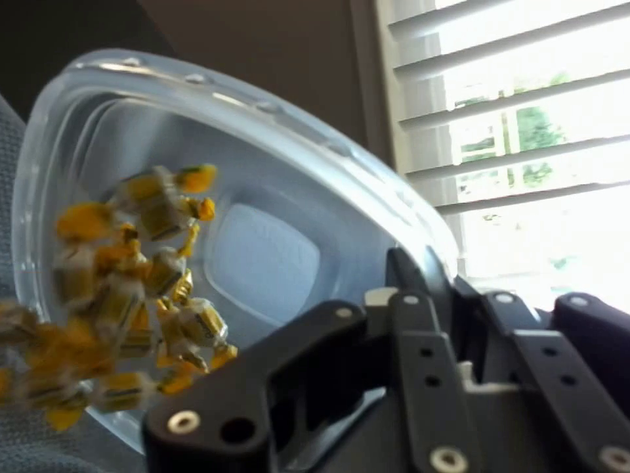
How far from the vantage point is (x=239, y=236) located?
21.6 cm

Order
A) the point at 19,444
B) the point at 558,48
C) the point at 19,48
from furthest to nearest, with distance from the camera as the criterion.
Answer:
1. the point at 558,48
2. the point at 19,48
3. the point at 19,444

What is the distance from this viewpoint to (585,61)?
2.514 feet

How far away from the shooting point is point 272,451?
0.089 m

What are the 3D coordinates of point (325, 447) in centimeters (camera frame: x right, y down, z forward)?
(0.2, 5.0, 11.4)

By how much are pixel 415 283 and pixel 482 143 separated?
2.650ft

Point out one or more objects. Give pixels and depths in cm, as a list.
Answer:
- pale translucent bowl (264, 257): 21.7 cm

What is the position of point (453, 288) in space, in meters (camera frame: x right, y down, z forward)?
(0.040, 0.015, 0.138)

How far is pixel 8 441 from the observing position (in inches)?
12.21

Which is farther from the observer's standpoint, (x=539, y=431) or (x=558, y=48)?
(x=558, y=48)

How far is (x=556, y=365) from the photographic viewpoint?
0.093 meters

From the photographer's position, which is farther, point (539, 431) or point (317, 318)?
point (317, 318)

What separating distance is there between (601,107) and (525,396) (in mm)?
854

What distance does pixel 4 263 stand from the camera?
0.319m

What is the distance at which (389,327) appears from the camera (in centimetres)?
12.1

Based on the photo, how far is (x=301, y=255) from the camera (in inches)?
8.39

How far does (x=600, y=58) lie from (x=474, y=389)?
0.847 metres
